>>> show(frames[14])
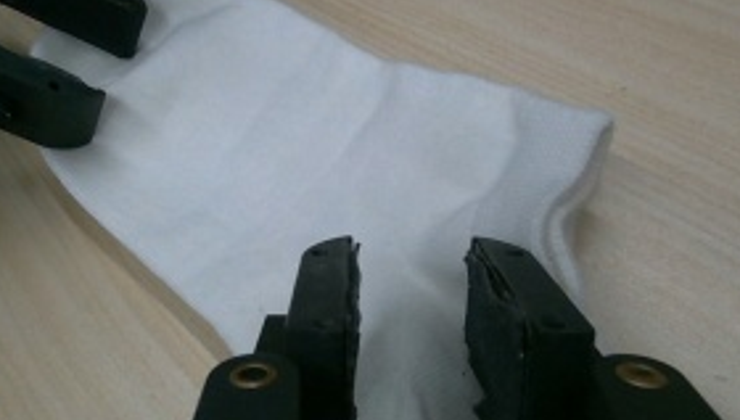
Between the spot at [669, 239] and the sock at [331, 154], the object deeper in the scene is the sock at [331, 154].
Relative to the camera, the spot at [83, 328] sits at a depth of 14.5 centimeters.
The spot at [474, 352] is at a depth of 8.8 centimeters.
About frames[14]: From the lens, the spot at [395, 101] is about 14.7 centimeters away.
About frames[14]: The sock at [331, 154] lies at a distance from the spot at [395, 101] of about 2.1 centimeters.
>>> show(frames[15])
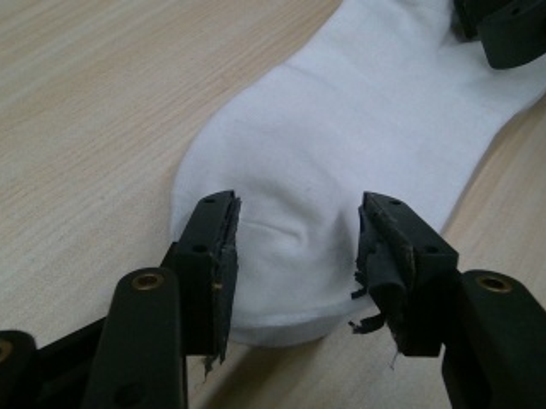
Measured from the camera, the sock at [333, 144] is 12.2 centimeters away.
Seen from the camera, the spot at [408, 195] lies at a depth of 11.9 centimeters.
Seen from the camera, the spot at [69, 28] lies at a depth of 14.5 centimeters.
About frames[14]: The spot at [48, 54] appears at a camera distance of 18.9 centimeters.
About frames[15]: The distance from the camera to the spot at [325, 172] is 10.8 centimeters.
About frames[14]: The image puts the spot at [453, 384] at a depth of 9.4 centimeters.
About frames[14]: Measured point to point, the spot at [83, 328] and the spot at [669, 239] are 14.1 centimeters apart.
